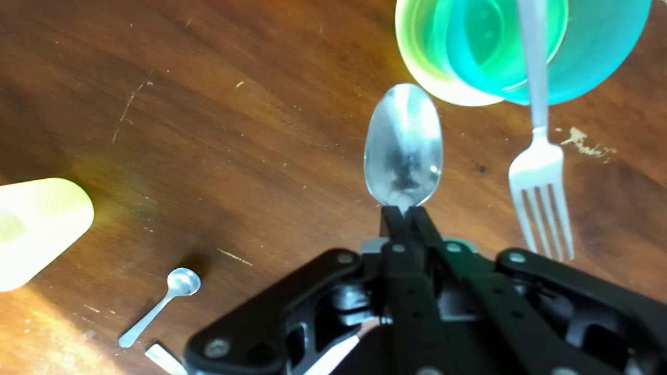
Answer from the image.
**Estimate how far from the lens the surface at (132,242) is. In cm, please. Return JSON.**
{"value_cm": 36.7}

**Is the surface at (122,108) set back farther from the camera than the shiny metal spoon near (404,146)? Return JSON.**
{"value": true}

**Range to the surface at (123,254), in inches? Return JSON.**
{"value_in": 14.6}

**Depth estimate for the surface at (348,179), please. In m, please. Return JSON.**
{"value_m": 0.348}

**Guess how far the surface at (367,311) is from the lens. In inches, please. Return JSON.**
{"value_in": 4.9}

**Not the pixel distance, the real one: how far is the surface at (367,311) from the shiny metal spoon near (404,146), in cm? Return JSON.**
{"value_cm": 7.4}

